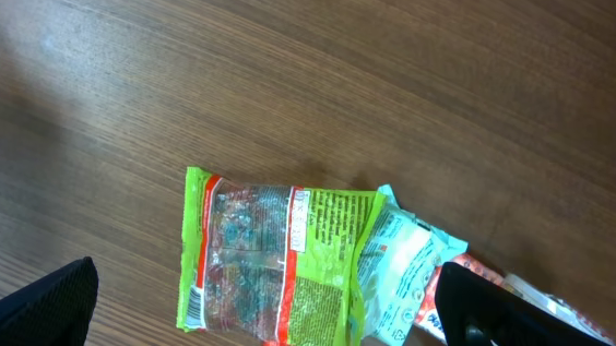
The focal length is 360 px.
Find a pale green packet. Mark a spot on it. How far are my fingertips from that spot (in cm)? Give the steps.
Where the fingertips would meet: pixel (265, 278), depth ≈ 9.5 cm
Pale green packet: pixel (281, 301), depth ≈ 26.6 cm
Ahead = object depth - fingertip depth = 26.6 - 9.5 = 17.1 cm
Right of the fingertips ≈ 1.1 cm
Down from the fingertips ≈ 8.1 cm
Straight-line distance = √(ahead² + right² + down²) = √(17.1² + 1.1² + 8.1²) = 19.0 cm
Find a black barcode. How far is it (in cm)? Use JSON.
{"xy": [193, 322], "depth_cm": 27.9}
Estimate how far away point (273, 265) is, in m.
0.27
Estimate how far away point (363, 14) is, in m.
0.33
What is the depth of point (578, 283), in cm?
32.2
